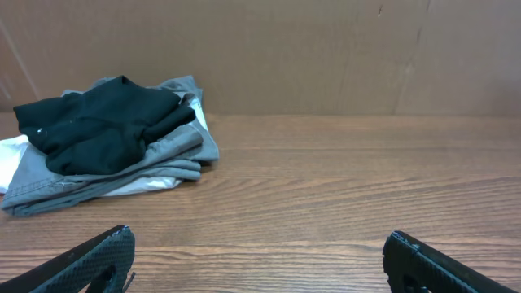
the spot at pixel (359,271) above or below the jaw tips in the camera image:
below
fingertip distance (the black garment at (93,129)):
35 cm
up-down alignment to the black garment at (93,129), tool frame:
6 cm down
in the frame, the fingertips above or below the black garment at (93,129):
below
